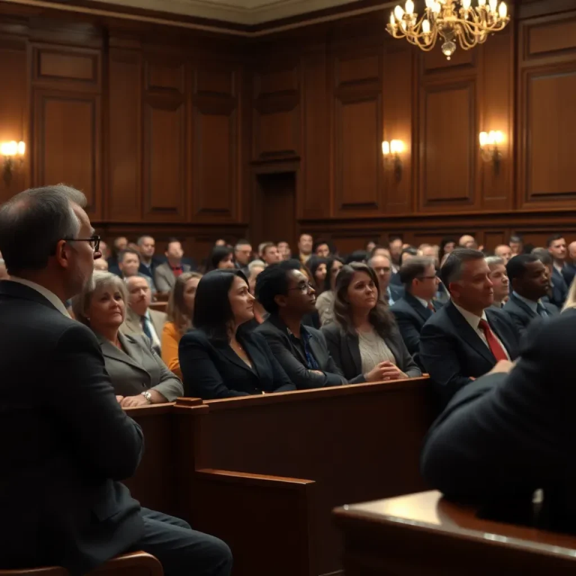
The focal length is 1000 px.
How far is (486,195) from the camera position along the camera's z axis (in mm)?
13516

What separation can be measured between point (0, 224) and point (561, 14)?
11563mm

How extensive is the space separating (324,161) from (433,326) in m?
11.0

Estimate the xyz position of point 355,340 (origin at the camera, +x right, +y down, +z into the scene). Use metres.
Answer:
(0.38, 0.30, 5.67)

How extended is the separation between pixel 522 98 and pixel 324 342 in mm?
8614

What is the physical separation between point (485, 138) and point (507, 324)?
336 inches

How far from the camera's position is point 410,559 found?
72.2 inches

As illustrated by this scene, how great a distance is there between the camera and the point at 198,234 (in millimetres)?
16062

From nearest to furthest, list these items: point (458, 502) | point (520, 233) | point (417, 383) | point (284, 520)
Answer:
point (458, 502) → point (284, 520) → point (417, 383) → point (520, 233)

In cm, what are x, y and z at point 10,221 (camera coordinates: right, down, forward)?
(-73, -17, 262)

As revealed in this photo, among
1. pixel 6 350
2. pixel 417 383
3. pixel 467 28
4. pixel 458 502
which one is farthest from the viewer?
pixel 467 28

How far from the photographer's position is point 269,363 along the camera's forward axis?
4.90 meters

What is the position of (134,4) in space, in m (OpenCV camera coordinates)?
(-2.28, -4.21, 14.87)

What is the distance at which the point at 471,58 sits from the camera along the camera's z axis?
538 inches

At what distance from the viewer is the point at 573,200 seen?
41.8 ft

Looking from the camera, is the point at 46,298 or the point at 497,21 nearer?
the point at 46,298

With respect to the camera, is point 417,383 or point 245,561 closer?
point 245,561

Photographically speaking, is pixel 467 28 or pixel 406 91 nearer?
pixel 467 28

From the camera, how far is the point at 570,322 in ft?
5.62

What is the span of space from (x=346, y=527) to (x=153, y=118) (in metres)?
14.2

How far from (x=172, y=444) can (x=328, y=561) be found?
0.96m

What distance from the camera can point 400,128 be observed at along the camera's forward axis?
1448 cm

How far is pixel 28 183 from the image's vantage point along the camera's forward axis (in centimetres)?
1441
